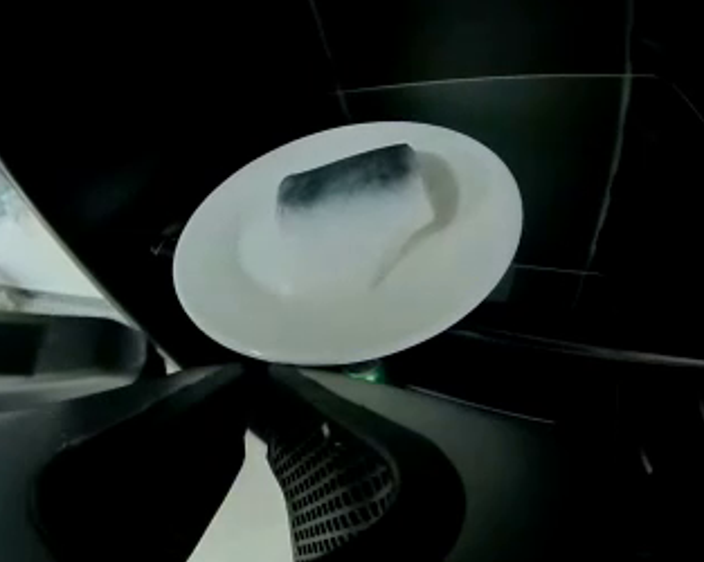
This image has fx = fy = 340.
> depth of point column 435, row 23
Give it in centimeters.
25.2 cm
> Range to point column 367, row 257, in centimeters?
14.0 cm
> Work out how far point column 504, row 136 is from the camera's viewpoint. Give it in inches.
12.0 in
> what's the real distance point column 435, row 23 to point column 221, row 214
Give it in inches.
10.1 in
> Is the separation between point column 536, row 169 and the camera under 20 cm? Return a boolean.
False
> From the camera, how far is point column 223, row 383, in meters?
0.094 m
